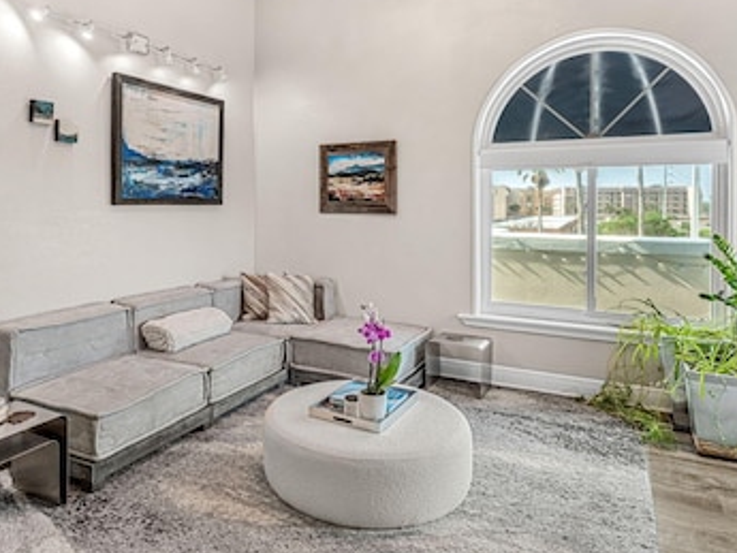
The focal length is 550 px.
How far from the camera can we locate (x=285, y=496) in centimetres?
258

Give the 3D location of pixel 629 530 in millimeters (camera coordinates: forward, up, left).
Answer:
(2627, -1051, -1069)

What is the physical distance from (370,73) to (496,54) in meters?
1.04

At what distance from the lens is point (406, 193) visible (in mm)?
4579

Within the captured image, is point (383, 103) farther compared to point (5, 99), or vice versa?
point (383, 103)

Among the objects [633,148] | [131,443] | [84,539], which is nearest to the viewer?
[84,539]

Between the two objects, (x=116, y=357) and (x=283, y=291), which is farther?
(x=283, y=291)

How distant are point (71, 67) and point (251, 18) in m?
2.19

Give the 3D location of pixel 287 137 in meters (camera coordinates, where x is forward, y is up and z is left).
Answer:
(4.96, 1.30, 0.78)

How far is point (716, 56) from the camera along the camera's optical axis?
3702 millimetres

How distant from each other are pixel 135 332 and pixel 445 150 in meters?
2.69

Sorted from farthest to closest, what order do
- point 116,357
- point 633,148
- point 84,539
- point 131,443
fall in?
point 633,148
point 116,357
point 131,443
point 84,539

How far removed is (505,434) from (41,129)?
3.36m

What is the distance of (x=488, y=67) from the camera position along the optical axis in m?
4.22

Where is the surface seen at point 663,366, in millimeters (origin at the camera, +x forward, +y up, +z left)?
(3906, -544, -1849)

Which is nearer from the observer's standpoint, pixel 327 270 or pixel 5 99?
pixel 5 99

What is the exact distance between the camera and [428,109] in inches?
175

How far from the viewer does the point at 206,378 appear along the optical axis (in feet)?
10.7

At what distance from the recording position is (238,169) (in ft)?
16.1

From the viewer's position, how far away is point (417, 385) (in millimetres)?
4299

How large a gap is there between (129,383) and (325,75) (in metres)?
3.15

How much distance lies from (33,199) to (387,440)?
245 cm

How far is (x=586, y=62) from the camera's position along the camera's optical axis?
13.4 feet
